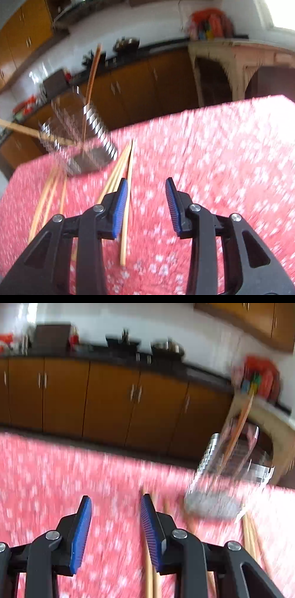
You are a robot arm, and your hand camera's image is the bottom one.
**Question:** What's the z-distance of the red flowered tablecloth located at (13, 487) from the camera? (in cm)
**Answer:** Roughly 25.4 cm.

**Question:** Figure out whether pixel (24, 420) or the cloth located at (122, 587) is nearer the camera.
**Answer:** The cloth located at (122, 587) sits closer.

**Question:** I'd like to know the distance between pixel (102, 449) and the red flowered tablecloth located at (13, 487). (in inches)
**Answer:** I get 50.6 in.

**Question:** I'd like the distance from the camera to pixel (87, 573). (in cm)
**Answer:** 18.4 cm.

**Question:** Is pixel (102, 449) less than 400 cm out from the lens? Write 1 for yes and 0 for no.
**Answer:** 1

